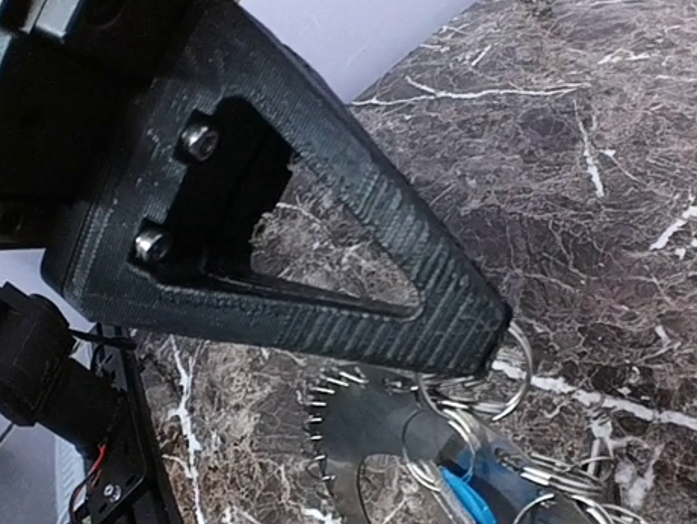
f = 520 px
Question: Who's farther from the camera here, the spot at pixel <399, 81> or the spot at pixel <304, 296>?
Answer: The spot at pixel <399, 81>.

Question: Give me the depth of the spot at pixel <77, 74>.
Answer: 3.0 inches.

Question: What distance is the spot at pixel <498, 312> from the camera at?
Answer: 3.4 inches.

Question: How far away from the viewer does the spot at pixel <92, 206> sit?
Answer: 3.5 inches.

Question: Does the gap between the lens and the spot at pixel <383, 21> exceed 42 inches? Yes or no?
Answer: No.

